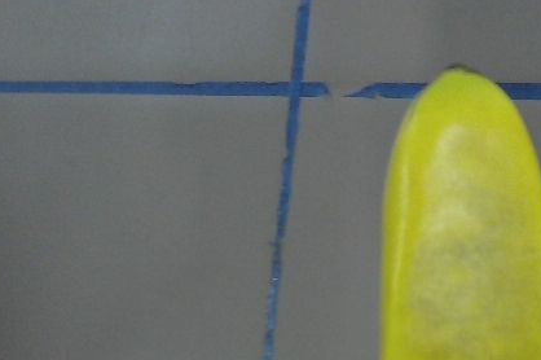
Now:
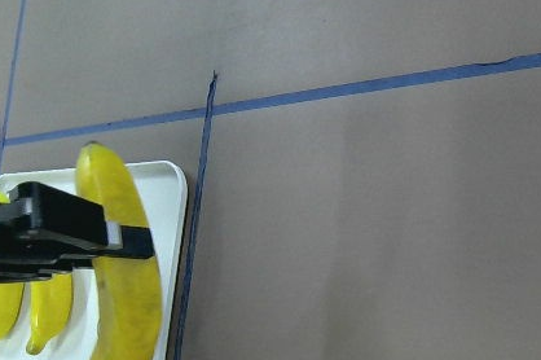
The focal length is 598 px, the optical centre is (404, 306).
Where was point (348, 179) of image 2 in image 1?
[63, 182]
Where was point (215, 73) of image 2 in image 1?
out of view
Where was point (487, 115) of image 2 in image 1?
[178, 137]
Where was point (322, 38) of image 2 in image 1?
[38, 29]
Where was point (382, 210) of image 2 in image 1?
[91, 217]
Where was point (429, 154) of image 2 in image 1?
[130, 167]
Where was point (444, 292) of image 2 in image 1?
[142, 302]
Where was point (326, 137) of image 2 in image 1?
[43, 136]
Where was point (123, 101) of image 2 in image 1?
out of view
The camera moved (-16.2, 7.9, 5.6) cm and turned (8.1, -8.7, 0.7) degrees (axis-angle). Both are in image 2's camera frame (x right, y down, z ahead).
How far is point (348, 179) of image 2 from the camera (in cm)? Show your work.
Same point in image 1: (63, 182)
Lens distortion: small
Without the rotation = (63, 182) rotated by (-8.1, 8.7, -0.7) degrees = (178, 277)
Parallax in x = 178 - 348 = -170 px
Pixels from centre = 178 - 404 = -226 px
Depth = (focal length * move right - pixels from centre * move ahead) / parallax = (598 * (-16.2) - (-226) * 5.6) / (-170) = (-9687.6 - (-1265.6)) / (-170) = -8422 / (-170) = 49.5 cm
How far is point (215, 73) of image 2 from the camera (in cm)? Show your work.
Same point in image 1: out of view, so can't triangulate
Estimated depth ~ 59.1 cm
